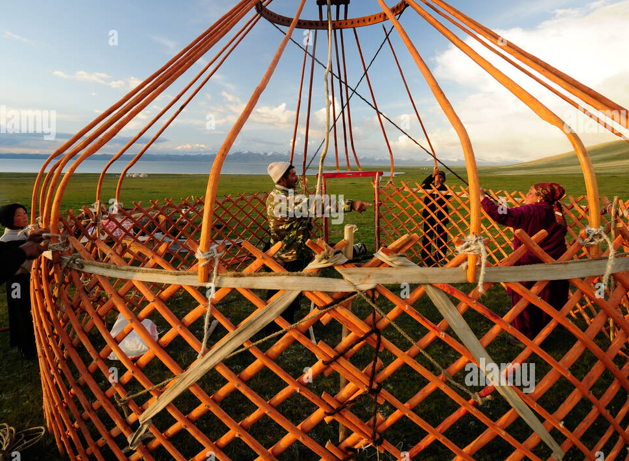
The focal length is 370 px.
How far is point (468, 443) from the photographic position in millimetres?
1984

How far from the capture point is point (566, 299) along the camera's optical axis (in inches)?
106

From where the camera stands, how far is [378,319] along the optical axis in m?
1.30

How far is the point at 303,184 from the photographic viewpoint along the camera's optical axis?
4.08m

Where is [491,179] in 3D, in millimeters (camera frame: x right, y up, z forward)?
(17694, 5007, 37023)

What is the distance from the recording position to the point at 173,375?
102 inches

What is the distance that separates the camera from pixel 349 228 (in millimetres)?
1153

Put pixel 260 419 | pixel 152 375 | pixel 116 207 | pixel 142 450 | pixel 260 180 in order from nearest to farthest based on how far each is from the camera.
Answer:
pixel 142 450, pixel 260 419, pixel 152 375, pixel 116 207, pixel 260 180

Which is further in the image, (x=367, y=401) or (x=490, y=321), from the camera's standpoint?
(x=490, y=321)

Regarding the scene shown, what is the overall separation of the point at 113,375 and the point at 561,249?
2.81 metres

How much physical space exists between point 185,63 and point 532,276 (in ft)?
6.64

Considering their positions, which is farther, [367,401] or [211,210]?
[367,401]

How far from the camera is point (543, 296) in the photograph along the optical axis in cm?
271

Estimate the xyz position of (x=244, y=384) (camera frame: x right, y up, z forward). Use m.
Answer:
(-0.26, -0.57, 1.34)

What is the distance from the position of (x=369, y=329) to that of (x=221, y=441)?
0.77m

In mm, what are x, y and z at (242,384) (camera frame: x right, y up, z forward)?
(-267, -567, 1334)

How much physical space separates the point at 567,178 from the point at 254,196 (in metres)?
33.2

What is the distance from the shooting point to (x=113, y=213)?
341 cm

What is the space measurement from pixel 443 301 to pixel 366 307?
2623mm

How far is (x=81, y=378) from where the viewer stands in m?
1.69

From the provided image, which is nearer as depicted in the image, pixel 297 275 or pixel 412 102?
pixel 297 275

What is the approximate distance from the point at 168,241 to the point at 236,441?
1273 millimetres

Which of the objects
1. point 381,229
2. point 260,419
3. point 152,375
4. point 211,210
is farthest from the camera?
point 381,229
